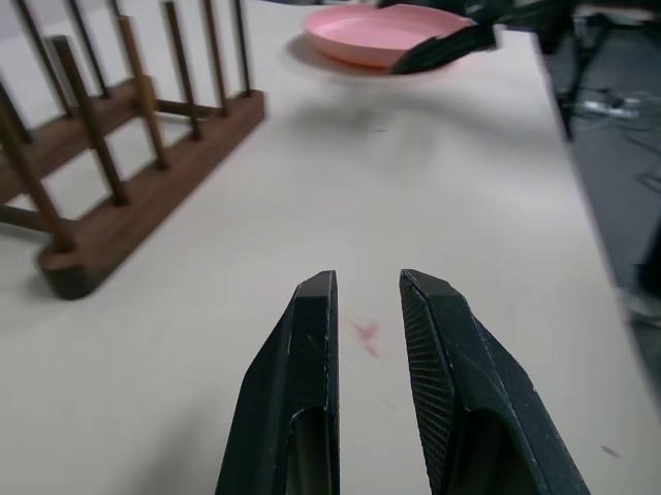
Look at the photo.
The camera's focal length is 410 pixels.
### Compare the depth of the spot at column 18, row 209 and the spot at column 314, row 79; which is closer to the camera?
spot at column 18, row 209

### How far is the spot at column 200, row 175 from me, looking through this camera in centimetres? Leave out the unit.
26.0

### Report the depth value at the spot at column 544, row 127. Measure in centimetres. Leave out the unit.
33.8

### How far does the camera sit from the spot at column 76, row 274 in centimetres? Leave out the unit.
18.2

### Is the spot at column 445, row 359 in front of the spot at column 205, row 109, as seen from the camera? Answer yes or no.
yes

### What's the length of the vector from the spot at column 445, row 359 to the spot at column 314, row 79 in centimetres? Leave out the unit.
38.1

